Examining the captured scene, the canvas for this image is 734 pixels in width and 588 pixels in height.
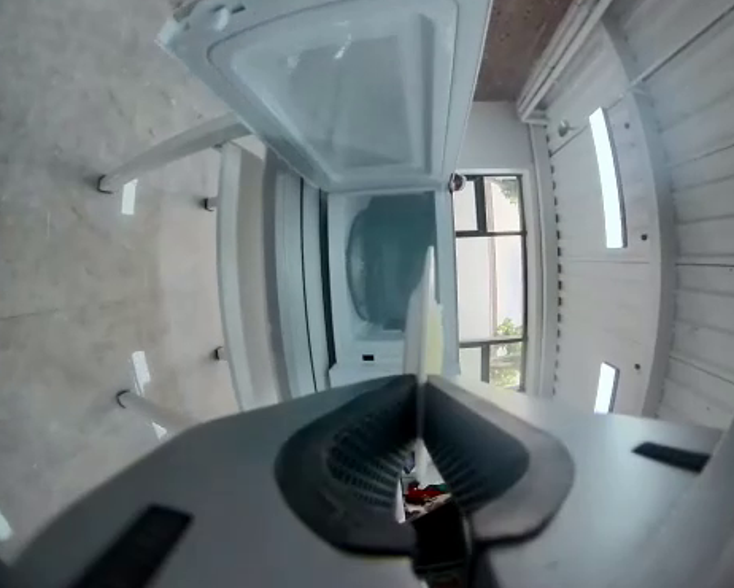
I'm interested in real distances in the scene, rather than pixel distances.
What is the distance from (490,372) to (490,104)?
12.182 ft

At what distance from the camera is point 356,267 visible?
39.3 cm

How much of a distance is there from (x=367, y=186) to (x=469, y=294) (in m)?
2.93

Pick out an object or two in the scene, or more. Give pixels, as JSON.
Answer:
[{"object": "plate", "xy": [424, 309]}]

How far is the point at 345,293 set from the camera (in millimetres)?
391

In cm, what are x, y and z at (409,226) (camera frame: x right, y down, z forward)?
(6.6, -10.8, 36.9)

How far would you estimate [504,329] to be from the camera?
2910 mm

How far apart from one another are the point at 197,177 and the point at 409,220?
0.97 meters

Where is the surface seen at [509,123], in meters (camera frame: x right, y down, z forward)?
(1.772, -2.208, 2.257)

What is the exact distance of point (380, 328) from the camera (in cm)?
40.4

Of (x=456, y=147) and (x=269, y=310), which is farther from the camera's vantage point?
(x=269, y=310)

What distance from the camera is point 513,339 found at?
9.474ft

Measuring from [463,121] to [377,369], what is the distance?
36.5 cm

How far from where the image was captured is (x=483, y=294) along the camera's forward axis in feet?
9.54

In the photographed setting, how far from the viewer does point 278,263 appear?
318 mm

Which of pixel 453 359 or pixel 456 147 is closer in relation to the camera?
pixel 456 147

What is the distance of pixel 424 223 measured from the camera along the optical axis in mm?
363
